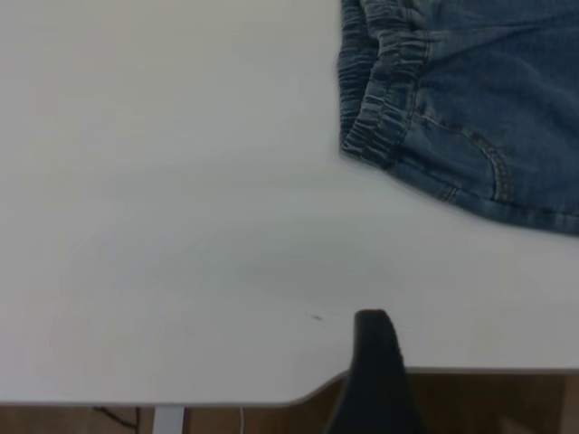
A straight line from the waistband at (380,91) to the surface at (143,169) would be 206 mm long.
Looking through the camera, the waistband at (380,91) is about 457 mm away.
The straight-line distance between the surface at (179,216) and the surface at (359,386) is 364 mm.
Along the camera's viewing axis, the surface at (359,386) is 94 mm out.
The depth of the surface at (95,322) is 399 mm.
